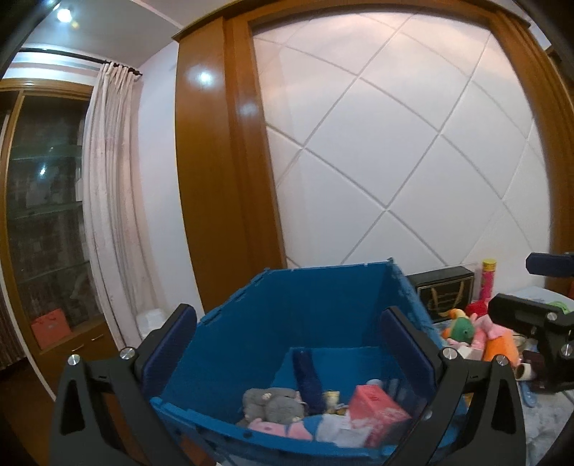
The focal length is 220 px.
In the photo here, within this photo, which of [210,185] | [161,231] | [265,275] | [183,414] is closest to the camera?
[183,414]

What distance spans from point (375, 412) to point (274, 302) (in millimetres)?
498

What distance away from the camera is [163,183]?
3.728 ft

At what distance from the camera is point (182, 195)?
89.3 centimetres

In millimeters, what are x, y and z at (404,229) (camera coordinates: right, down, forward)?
(471, -54, 796)

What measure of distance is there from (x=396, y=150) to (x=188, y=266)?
47.37 inches

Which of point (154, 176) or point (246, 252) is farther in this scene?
point (154, 176)

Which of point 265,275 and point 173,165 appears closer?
point 265,275

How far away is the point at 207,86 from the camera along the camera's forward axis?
76.2cm

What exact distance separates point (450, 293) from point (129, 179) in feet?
5.987

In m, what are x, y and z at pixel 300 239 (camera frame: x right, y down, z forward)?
(0.059, -0.016, 0.930)

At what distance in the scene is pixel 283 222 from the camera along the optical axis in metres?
0.938

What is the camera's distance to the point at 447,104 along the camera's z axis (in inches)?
24.35

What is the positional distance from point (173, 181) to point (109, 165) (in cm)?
44.9

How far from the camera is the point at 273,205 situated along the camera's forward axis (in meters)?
0.838

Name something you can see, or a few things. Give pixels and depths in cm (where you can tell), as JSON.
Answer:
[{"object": "grey plush", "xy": [273, 405], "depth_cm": 36.5}, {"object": "glass cabinet", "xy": [47, 215]}, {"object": "pink box", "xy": [377, 412], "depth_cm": 22.4}, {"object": "blue plastic crate", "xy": [316, 308], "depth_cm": 69.3}]

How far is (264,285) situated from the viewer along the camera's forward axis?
0.646 metres

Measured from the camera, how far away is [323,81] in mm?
765
